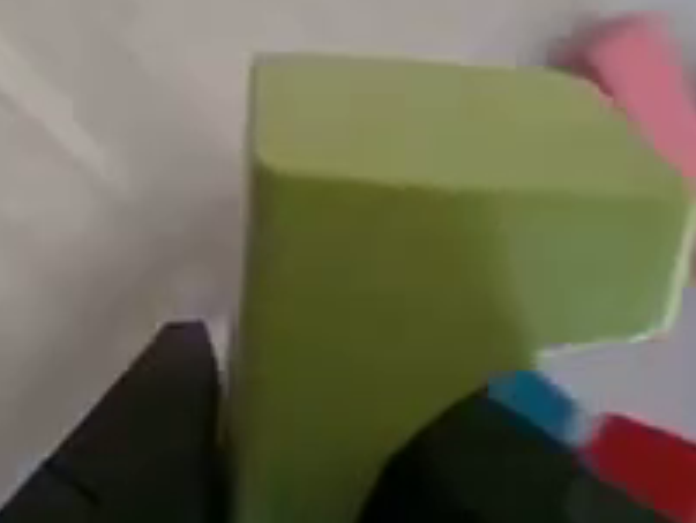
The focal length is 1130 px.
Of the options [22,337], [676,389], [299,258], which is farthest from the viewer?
[676,389]

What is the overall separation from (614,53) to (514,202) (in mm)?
235

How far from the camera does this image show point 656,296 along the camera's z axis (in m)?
0.082

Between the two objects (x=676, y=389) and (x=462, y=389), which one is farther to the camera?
(x=676, y=389)

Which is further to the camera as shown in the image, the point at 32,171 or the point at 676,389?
the point at 676,389

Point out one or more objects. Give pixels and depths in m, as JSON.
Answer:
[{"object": "light-green block", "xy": [410, 316], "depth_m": 0.079}]

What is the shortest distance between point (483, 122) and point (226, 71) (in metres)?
0.179

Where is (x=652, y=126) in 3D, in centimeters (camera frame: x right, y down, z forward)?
(7.7, -3.5, 30.3)

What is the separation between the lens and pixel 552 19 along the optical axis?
30.7 centimetres

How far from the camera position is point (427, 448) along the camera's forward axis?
8.1cm

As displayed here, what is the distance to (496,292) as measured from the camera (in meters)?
0.079

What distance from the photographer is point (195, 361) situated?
0.303 ft

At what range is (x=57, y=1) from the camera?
0.796ft

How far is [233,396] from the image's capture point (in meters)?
0.083

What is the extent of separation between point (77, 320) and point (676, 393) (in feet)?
0.542

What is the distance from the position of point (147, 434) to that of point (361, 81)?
3.7 cm

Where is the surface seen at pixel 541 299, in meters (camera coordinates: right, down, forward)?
(0.013, 0.002, 0.080)

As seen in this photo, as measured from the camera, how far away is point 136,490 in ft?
0.230
